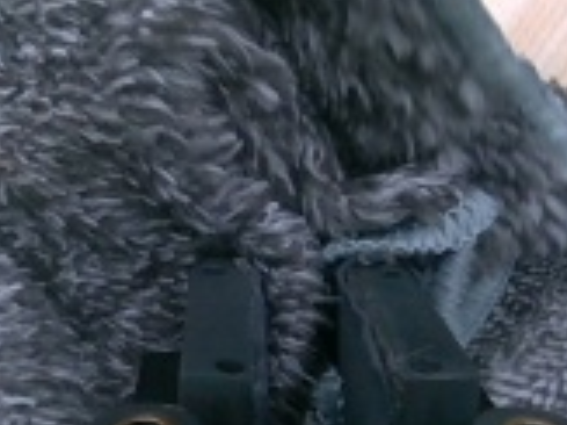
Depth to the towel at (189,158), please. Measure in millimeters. 96 millimeters
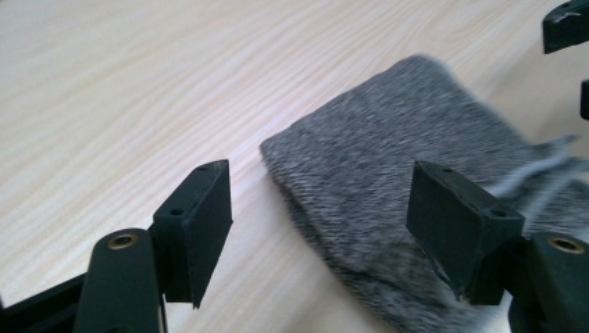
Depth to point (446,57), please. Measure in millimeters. 250 millimeters
